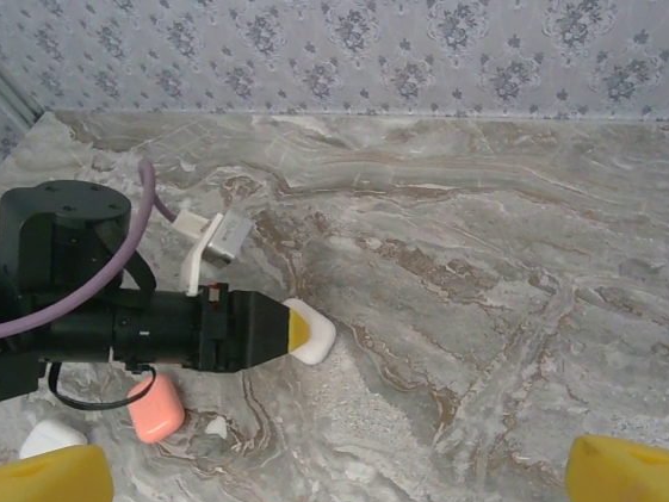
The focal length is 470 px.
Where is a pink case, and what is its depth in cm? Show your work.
Location: (158, 414)
Endpoints: (132, 418), (179, 399)
Apparent size = sqrt((179 - 132)**2 + (418 - 399)**2) = 51 px
Physical size ~ 4.4 cm
Depth = focal length * physical size / apparent size = 470 * 4.4 / 51 = 40.5 cm
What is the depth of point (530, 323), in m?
0.402
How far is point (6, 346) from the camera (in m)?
0.270
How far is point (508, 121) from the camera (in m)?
0.535
